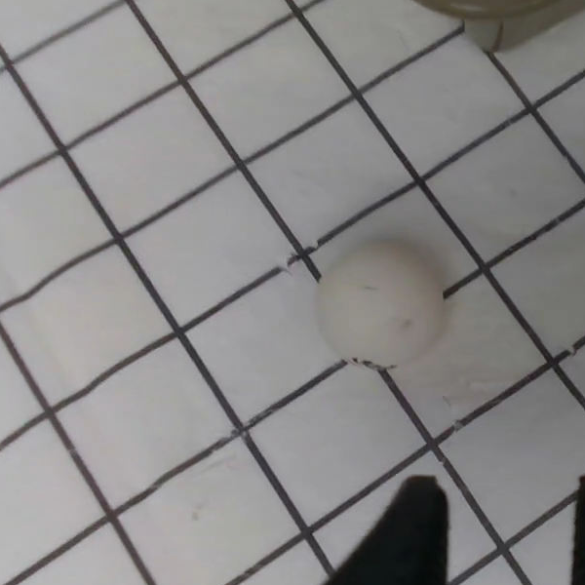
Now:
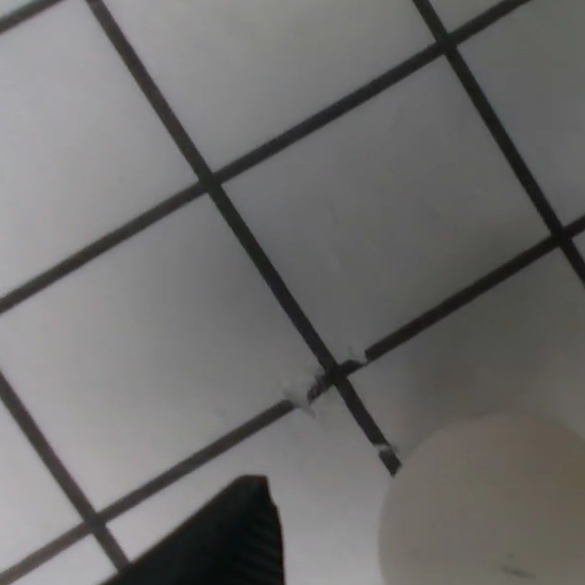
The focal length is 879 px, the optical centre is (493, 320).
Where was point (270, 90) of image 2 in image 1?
[270, 120]
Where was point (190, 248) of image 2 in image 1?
[230, 196]
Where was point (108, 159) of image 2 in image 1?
[192, 157]
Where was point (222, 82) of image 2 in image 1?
[247, 119]
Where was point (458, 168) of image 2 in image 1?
[364, 150]
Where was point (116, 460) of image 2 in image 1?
[192, 299]
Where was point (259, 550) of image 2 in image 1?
on the gripper
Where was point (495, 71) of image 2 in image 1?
[382, 104]
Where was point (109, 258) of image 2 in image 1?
[191, 203]
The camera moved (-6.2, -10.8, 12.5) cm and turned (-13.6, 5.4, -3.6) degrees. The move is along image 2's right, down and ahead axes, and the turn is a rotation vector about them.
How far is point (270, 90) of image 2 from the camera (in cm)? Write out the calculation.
In image 1: (270, 120)
Lens distortion: small
Corrected for the turn = (270, 120) rotated by (13.6, -5.4, 3.6) degrees = (176, -146)
Disparity in y = -146 - 90 = -236 px
Pixels from centre = -146 - 320 = -466 px
Depth = (focal length * move down - pixels from centre * move ahead) / disparity = (879 * (-10.8) - (-466) * 12.5) / (-236) = (-9493.2 - (-5825)) / (-236) = -3668.2 / (-236) = 15.5 cm
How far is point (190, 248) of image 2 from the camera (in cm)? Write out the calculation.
In image 1: (230, 196)
Lens distortion: small
Corrected for the turn = (230, 196) rotated by (13.6, -5.4, 3.6) degrees = (131, -59)
Disparity in y = -59 - 248 = -307 px
Pixels from centre = -59 - 320 = -379 px
Depth = (focal length * move down - pixels from centre * move ahead) / disparity = (879 * (-10.8) - (-379) * 12.5) / (-307) = (-9493.2 - (-4737.5)) / (-307) = -4755.7 / (-307) = 15.5 cm
